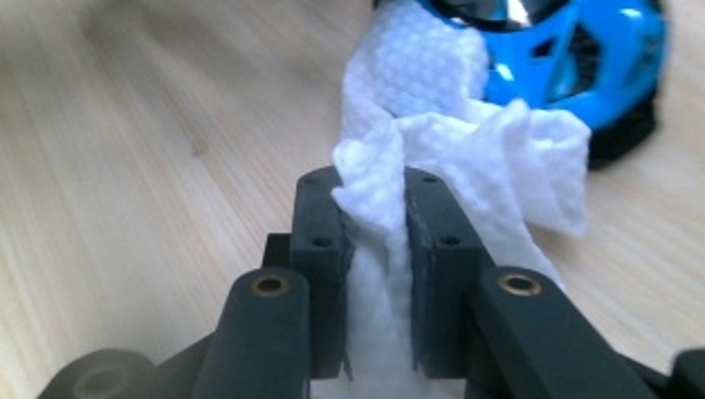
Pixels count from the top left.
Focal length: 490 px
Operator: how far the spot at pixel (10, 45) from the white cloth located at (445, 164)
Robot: Estimated: 7.8 inches.
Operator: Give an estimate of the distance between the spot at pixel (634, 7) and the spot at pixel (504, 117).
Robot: Straight line: 1.9 inches.
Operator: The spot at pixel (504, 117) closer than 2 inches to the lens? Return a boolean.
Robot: false
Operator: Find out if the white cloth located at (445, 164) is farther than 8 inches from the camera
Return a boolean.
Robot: false
